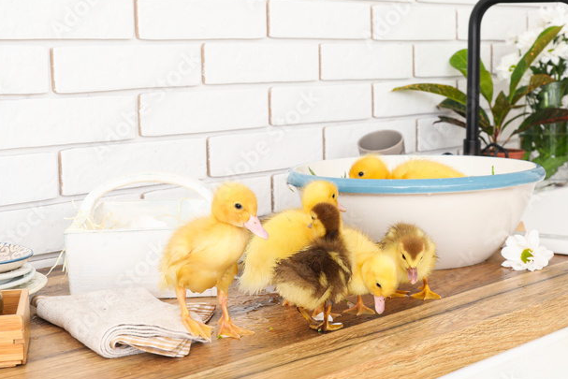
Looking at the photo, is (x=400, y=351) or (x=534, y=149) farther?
(x=534, y=149)

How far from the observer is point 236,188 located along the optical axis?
0.76 meters

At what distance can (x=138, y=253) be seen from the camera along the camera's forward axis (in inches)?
36.8

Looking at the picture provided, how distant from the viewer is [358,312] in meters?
0.86

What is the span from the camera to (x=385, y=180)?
39.3 inches

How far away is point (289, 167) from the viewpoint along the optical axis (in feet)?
4.75

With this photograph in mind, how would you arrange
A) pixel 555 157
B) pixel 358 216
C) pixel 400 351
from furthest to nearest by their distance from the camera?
pixel 555 157
pixel 358 216
pixel 400 351

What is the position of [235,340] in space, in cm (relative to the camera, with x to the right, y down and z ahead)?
(-5, 14, 80)

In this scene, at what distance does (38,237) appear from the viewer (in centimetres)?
117

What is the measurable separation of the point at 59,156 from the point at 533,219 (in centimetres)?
86

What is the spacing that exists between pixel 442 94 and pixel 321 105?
27 centimetres

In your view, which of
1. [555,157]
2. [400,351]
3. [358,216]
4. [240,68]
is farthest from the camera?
[555,157]

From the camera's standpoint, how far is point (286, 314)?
877mm

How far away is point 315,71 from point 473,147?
1.03 ft

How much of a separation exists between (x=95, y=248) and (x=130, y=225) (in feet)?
0.26

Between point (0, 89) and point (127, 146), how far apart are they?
0.69 feet

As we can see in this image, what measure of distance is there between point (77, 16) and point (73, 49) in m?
0.05

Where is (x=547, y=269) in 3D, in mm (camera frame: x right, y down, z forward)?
(336, 103, 1018)

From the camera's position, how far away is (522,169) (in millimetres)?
1130

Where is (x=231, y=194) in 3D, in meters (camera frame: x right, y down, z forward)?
(-0.05, 0.00, 0.75)

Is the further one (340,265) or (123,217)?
(123,217)

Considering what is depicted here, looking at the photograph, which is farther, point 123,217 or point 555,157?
point 555,157

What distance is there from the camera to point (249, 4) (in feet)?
4.44
